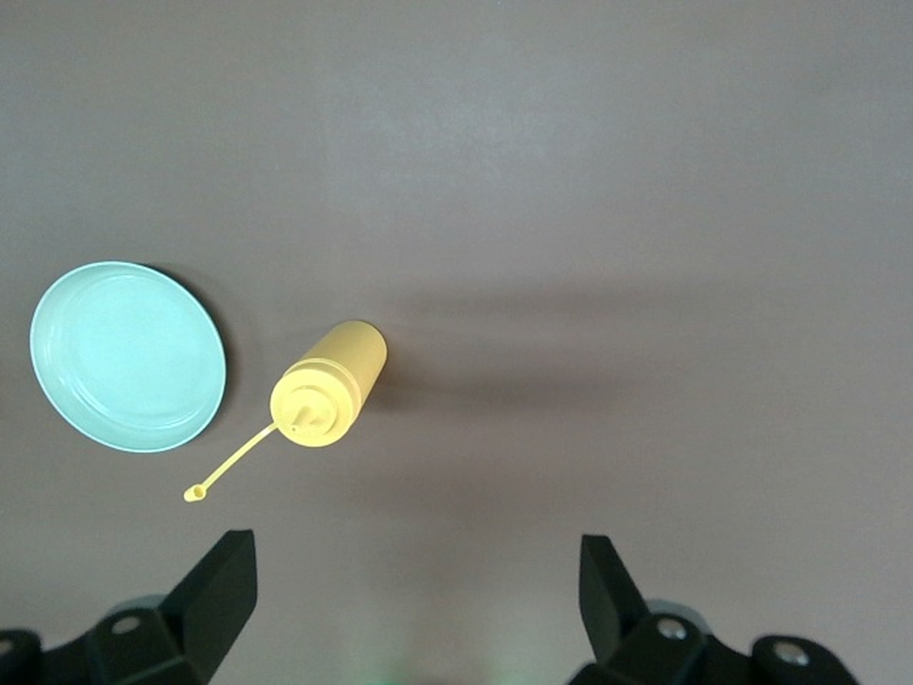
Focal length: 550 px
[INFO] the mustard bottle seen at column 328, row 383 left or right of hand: Left.
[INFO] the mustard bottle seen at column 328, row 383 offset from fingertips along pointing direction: 23.4 centimeters.
